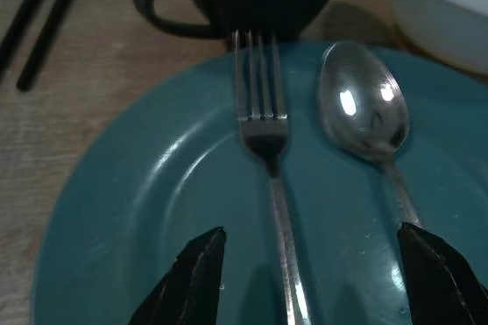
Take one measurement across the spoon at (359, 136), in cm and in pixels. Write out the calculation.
Actual size ≈ 3.5 cm
Edge pixels: (331, 140), (408, 131)
Apparent size = √((408 − 331)² + (140 − 131)²) = 78 px
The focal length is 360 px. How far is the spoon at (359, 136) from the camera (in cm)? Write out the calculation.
Distance from the camera = focal length × actual size / apparent size = 360 × 3.5 / 78 = 16.2 cm
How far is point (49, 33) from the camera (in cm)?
20.9
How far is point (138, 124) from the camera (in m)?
0.151
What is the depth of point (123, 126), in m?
0.149
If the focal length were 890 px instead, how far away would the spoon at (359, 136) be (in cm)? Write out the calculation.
Distance from the camera = focal length × actual size / apparent size = 890 × 3.5 / 78 = 39.9 cm
